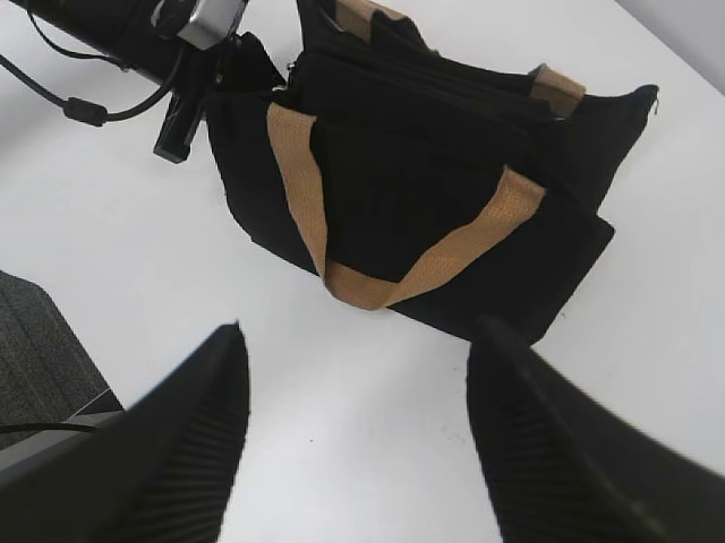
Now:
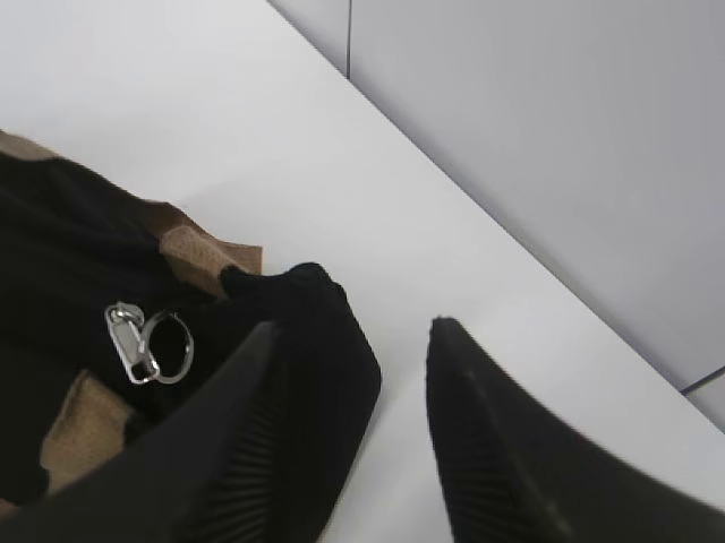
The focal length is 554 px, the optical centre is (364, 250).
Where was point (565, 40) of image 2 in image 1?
out of view
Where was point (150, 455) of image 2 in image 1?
on the gripper
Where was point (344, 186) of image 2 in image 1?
[540, 28]
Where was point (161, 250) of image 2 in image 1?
[537, 79]
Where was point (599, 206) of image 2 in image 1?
out of view
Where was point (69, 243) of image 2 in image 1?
[471, 79]
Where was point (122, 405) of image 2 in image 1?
[533, 181]
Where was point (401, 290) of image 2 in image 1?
hidden
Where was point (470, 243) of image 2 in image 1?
[655, 76]
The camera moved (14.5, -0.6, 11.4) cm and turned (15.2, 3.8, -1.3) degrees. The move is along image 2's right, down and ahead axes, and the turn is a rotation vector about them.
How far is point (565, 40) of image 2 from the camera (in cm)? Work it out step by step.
Match in image 1: out of view, so can't triangulate
Depth ≈ 31.7 cm
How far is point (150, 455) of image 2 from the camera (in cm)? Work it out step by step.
Match in image 1: it moves with the camera, so can't triangulate
Depth ≈ 7.2 cm
